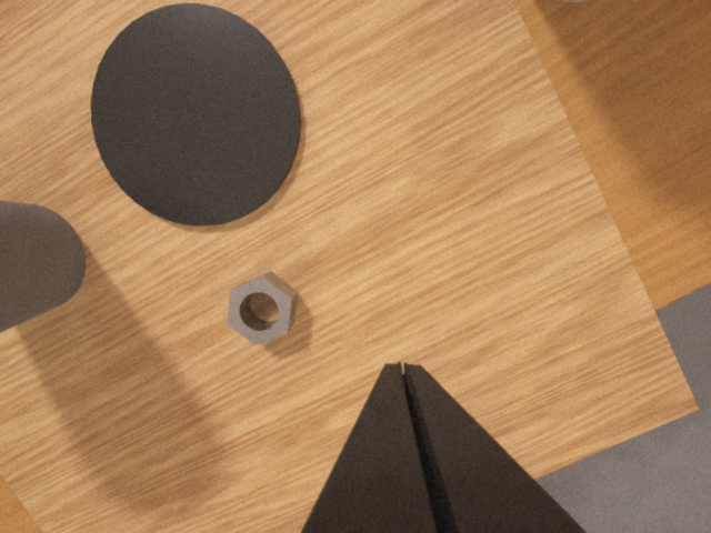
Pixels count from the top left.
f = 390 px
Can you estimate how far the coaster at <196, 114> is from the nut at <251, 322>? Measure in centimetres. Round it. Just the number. 9
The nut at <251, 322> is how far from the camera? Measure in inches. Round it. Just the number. 7
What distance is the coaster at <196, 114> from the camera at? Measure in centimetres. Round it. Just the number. 16
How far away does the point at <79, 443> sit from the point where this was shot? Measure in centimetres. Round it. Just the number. 19
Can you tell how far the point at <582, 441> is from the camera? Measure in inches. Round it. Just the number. 7
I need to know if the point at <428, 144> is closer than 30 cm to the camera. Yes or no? yes
